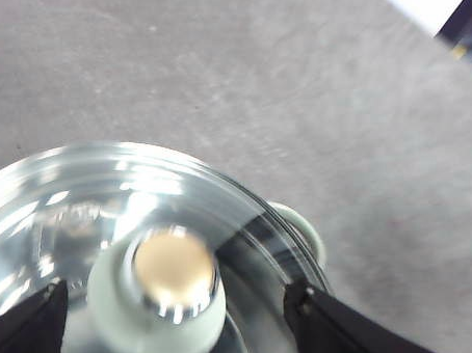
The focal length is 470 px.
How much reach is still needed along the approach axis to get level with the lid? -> 8.5 cm.
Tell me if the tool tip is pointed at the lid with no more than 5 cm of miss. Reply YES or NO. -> YES.
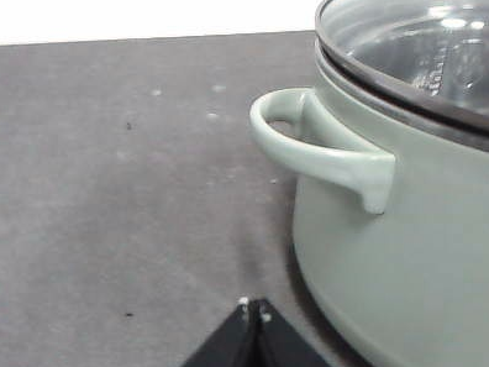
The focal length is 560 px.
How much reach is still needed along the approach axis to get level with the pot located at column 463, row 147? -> 5.9 cm.
